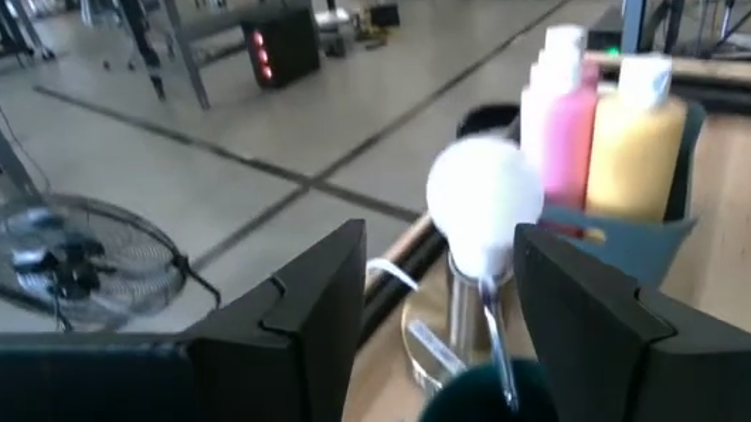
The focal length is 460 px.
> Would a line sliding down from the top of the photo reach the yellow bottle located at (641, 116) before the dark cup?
yes
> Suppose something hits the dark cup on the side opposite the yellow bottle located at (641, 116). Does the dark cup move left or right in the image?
right
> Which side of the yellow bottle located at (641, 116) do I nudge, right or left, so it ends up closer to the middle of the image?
right
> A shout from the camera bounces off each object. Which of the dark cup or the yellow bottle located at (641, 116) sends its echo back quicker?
the dark cup
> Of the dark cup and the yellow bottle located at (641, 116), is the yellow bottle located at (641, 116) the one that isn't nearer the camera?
yes
